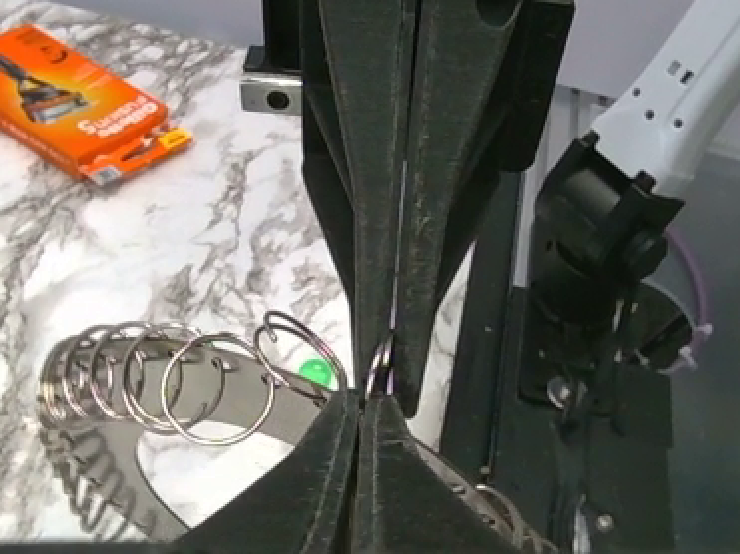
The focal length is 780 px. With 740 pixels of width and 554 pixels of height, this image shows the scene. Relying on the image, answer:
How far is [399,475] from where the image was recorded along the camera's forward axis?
99mm

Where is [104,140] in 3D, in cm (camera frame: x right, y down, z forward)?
(-21.3, -10.9, 63.9)

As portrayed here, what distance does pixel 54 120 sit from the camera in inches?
25.53

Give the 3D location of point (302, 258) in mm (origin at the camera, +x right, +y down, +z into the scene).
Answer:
(-52, -14, 612)

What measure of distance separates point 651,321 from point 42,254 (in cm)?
46.8

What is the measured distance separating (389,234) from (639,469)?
43.2 cm

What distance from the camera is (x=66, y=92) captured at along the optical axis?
0.67 meters

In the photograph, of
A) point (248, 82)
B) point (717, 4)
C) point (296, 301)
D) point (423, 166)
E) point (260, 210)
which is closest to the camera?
point (423, 166)

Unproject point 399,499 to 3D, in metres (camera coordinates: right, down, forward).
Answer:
(0.004, 0.026, 0.091)

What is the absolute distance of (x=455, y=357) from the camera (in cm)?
56.8

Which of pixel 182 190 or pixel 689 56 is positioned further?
pixel 182 190

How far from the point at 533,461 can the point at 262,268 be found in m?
0.25

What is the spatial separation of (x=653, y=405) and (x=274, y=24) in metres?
0.46

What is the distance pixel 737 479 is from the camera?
1.720 ft

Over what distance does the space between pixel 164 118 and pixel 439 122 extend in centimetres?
56.9

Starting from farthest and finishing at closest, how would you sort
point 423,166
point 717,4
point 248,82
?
point 717,4 > point 248,82 > point 423,166

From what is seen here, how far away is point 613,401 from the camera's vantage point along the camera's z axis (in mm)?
552

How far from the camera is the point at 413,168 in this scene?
0.15 m

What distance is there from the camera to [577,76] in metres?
0.80

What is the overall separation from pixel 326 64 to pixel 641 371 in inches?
18.34

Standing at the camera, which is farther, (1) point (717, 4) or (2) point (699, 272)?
(2) point (699, 272)

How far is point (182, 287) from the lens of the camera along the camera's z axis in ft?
1.89

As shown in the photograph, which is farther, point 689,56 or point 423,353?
point 689,56
